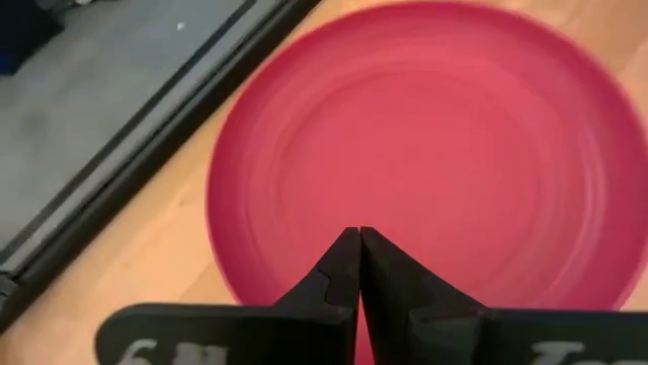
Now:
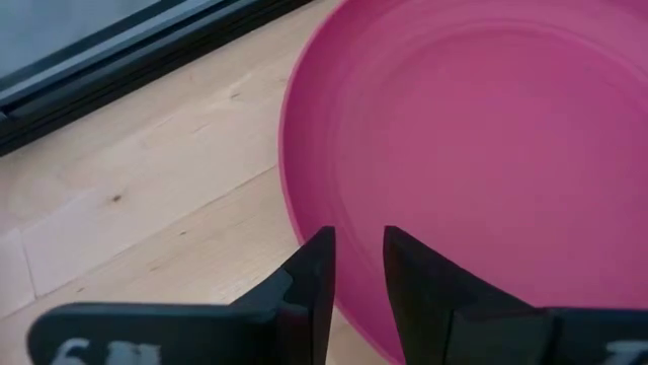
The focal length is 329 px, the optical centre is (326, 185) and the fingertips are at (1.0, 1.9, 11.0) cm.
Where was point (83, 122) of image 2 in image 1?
[74, 266]
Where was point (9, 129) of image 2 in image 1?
[20, 294]
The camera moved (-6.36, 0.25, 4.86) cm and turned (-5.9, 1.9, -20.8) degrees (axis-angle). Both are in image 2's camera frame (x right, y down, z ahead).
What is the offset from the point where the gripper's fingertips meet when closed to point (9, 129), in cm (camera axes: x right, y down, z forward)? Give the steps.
Same point in image 1: (20, 294)
Lens distortion: small, but the shift is too small to rely on once the turn is undone
Depth by eye ≈ 20.5 cm
Right of the camera ≈ -20.0 cm
Down from the camera ≈ -3.5 cm
From the fingertips = (right, down, depth) − fingertips = (-20.0, -3.5, 20.5) − (1.0, 1.9, 11.0) = (-21.0, -5.4, 9.5) cm
Between the fingers? no
